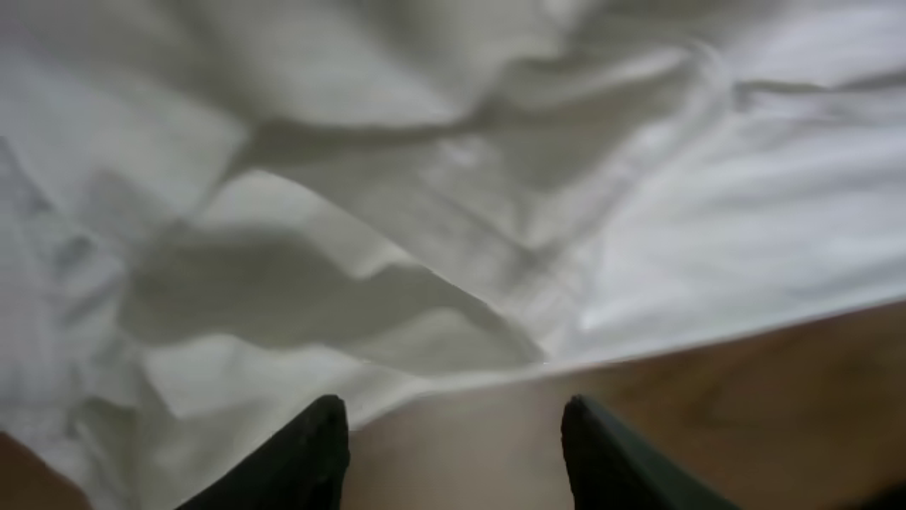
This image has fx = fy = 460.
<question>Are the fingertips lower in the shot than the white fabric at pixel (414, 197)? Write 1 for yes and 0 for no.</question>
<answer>1.</answer>
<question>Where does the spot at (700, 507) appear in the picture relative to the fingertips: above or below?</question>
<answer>Below.</answer>
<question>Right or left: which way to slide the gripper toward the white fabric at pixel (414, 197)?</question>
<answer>Left.</answer>
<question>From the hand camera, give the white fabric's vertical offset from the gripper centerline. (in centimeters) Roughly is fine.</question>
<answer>Up: 2 centimeters.</answer>
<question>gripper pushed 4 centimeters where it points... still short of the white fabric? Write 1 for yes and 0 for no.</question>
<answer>1</answer>
